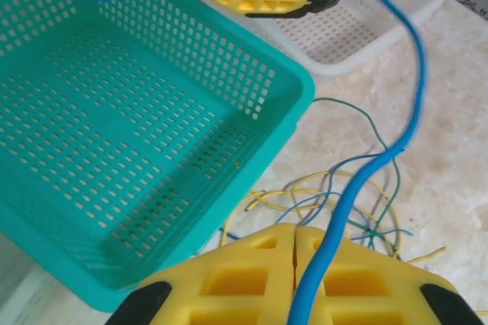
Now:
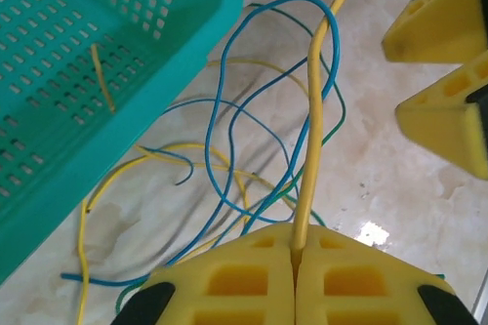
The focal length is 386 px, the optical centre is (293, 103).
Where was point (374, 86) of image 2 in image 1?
[413, 144]
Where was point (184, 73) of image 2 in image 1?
[284, 135]
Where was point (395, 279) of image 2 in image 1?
on the gripper
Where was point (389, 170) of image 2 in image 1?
[433, 208]
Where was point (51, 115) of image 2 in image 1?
[191, 173]
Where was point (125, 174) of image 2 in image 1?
[239, 212]
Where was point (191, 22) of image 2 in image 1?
[281, 106]
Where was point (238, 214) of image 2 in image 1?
hidden
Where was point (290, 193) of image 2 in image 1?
[355, 226]
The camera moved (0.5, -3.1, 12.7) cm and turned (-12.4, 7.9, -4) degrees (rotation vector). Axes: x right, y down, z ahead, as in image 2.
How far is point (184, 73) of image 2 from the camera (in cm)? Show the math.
Match in image 1: (284, 135)
Lens distortion: small
With the camera's turn undone = (284, 135) rotated by (12.4, -7.9, 4) degrees = (231, 48)
Parallax in x = 231 - 184 = 47 px
Pixels from centre = 231 - 293 = -62 px
Depth = (focal length × move right - pixels from centre × move ahead) / parallax = (386 × 0.5 - (-62) × 12.7) / 47 = (193 - (-787.4)) / 47 = 980.4 / 47 = 20.9 cm
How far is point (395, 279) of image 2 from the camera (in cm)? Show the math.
Match in image 1: it moves with the camera, so can't triangulate
Depth by eye ≈ 6.6 cm
